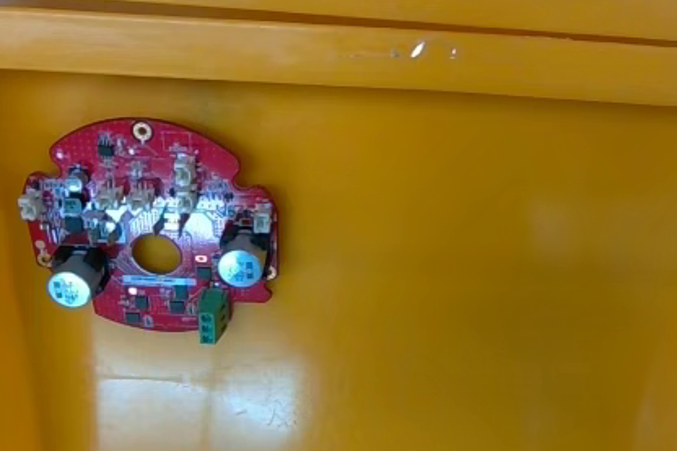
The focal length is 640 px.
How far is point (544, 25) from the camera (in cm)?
15.9
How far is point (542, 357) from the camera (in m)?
0.270
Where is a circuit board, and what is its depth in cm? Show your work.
Location: (106, 188)
Edge pixels: (28, 225), (275, 225)
Span in pixels = 275 - 28 = 247 px
Real span ≈ 9.0 cm
Depth = focal length · real span / span in pixels = 640 · 9.0 / 247 = 23.3 cm
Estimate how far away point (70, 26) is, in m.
0.156
